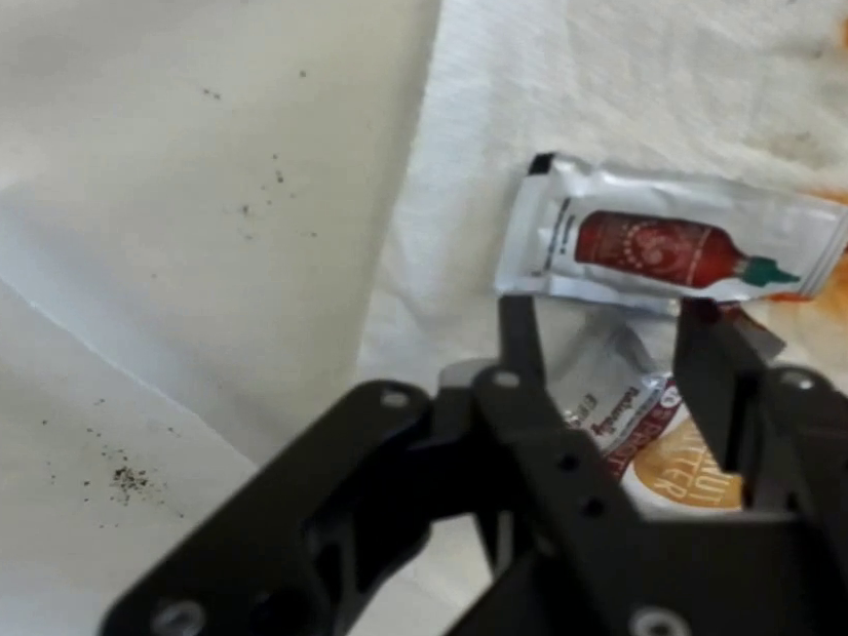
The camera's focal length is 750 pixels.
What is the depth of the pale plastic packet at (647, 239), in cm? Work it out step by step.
Physical size ≈ 7.7 cm
Opposite edges: (509, 219), (832, 268)
Apparent size = √((832 - 509)² + (268 - 219)²) = 327 px
Distance from the camera = focal length · physical size / apparent size = 750 · 7.7 / 327 = 17.7 cm
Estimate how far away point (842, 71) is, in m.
0.148
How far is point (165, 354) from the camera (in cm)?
20.7
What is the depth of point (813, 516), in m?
0.086
